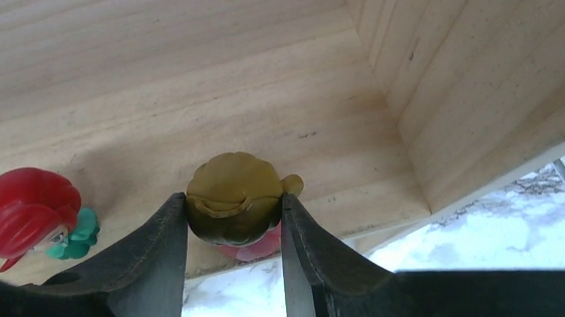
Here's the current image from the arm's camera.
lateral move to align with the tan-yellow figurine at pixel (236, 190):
0.001 m right
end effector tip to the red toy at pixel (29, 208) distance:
0.074 m
